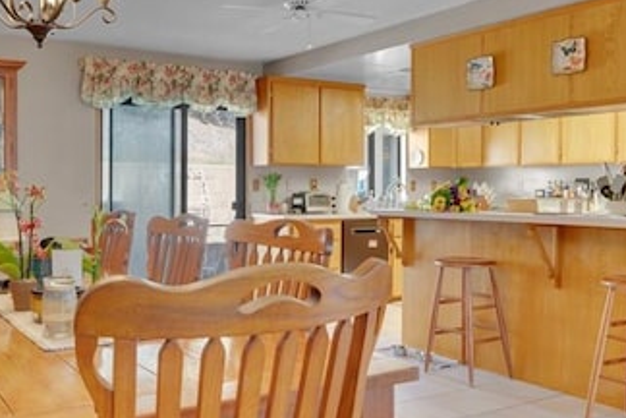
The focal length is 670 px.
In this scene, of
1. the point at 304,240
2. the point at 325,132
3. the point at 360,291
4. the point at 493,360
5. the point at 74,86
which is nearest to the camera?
the point at 360,291

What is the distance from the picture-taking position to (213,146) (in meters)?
6.10

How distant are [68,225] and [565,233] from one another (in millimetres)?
3456

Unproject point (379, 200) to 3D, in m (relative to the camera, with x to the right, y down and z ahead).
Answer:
(0.67, -0.09, 7.37)

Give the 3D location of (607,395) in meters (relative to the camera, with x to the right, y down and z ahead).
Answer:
(1.45, 0.94, 3.65)

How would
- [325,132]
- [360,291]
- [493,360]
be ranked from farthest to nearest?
[325,132] → [493,360] → [360,291]

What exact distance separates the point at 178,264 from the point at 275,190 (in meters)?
3.79

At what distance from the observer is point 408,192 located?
7.43m

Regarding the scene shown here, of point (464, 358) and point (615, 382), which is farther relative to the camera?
point (464, 358)

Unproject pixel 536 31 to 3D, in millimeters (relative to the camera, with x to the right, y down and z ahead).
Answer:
(1273, -1033, 4207)

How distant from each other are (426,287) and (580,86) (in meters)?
1.51

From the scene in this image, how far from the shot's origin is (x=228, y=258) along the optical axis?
234cm

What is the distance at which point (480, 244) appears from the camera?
4.28 m

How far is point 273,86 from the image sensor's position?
5992mm

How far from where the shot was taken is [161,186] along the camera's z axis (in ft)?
18.7

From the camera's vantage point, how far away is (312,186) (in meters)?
6.57

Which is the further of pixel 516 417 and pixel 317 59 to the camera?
pixel 317 59

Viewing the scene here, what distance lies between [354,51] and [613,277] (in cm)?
275

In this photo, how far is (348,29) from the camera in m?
5.11

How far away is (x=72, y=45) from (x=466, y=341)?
11.8 feet

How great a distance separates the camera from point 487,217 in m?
4.02

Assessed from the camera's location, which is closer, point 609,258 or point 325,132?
point 609,258

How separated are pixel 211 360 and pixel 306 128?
18.0 feet
